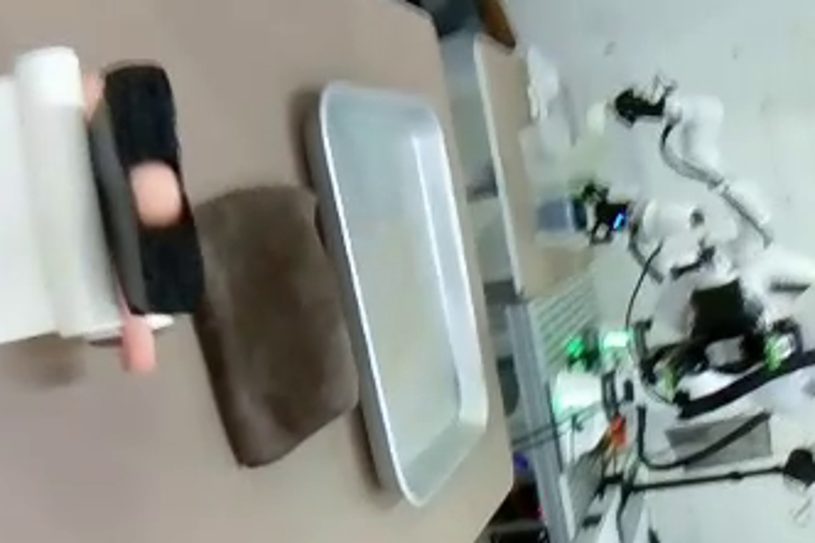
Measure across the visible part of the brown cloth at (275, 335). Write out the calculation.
Actual size ≈ 17.1 cm
Opposite edges: (235, 190), (305, 439)
Apparent size = sqrt((305 - 235)^2 + (439 - 190)^2) = 259 px
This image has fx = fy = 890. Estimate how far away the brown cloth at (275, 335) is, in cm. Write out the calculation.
Distance from the camera = focal length * actual size / apparent size = 890 * 17.1 / 259 = 58.8 cm
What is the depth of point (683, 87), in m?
3.47
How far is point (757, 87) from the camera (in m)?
3.37
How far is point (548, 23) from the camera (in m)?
3.61
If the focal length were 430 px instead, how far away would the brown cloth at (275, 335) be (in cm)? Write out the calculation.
Distance from the camera = focal length * actual size / apparent size = 430 * 17.1 / 259 = 28.4 cm
